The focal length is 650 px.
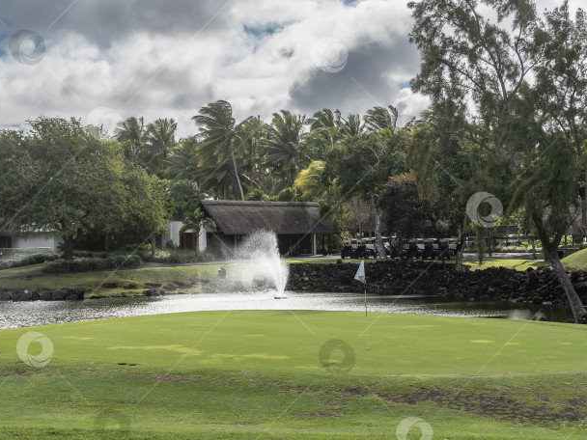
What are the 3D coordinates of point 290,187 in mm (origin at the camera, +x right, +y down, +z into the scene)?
(-387, -3819, 76304)

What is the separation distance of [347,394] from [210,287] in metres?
37.3

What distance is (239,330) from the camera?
1547 centimetres

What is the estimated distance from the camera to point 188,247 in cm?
6306

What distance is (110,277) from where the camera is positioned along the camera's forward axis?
4428cm

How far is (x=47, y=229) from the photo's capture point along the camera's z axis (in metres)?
46.3

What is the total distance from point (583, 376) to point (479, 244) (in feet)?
63.1

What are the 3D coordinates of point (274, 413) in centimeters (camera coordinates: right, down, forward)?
(-25, 257, 858)

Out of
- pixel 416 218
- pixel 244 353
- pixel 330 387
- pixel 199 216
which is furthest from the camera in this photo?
pixel 199 216

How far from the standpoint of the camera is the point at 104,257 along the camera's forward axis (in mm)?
50541

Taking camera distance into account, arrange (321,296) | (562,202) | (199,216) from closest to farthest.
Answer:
(562,202) → (321,296) → (199,216)

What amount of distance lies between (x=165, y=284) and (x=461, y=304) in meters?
20.6

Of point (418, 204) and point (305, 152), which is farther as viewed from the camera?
point (305, 152)

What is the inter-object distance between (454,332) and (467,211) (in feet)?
43.1

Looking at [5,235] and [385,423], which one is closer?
[385,423]

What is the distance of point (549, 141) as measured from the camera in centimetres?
2600

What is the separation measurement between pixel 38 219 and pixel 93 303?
1123 cm

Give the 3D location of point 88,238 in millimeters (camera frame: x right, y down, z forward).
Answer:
(-17417, 1600, 55481)

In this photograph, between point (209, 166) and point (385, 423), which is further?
point (209, 166)

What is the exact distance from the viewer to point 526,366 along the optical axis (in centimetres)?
1077

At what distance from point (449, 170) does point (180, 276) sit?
20.9m

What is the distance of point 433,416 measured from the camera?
27.4 feet

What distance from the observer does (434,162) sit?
38.8m
